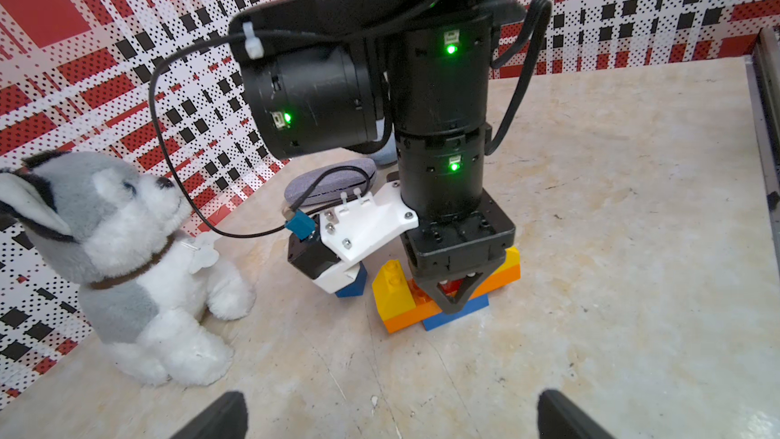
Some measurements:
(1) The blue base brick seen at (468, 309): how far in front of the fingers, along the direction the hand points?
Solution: 16 centimeters.
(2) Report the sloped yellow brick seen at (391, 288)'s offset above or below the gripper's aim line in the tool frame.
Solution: Shift 7 centimeters down.
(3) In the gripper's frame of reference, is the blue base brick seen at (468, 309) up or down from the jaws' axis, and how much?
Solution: The TCP, moving up or down in the tool frame to center on the blue base brick seen at (468, 309), needs to go 10 centimeters down.
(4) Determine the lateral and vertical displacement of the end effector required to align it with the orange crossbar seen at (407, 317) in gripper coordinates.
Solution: Move the gripper 2 centimeters right and 9 centimeters down.
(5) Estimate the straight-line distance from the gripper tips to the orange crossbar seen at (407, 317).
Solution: 17 centimeters, roughly.
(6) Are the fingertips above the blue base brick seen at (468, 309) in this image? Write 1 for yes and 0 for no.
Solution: 0.
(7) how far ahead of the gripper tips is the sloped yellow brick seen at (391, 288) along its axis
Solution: 15 centimeters forward.
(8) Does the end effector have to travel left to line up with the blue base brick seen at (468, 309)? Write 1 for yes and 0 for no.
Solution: 0
